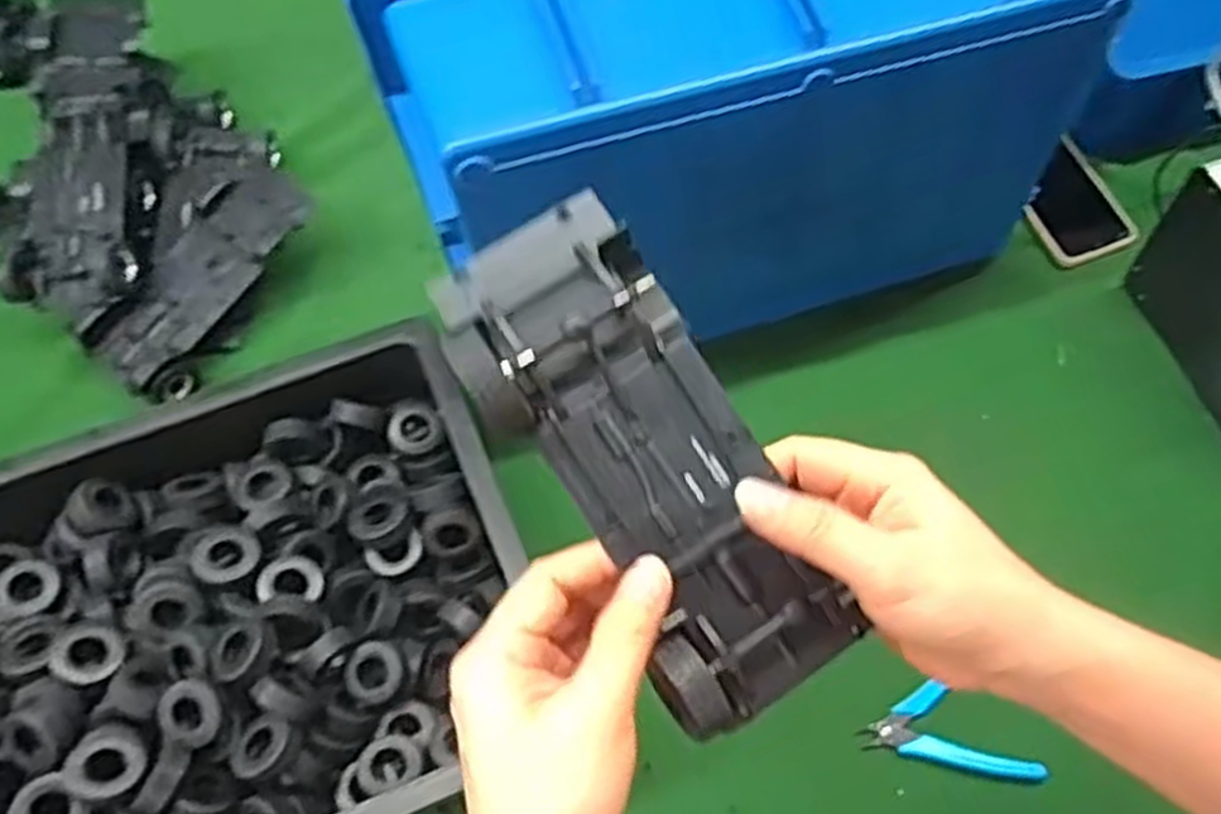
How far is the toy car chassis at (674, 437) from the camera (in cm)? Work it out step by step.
Edge pixels: (496, 242), (789, 694)
Actual size ≈ 19.2 cm
Size in the image = √((789 - 496)² + (694 - 242)²) = 539 px
Focal length ≈ 960 px
Distance = focal length · actual size / size in the image = 960 · 19.2 / 539 = 34.2 cm
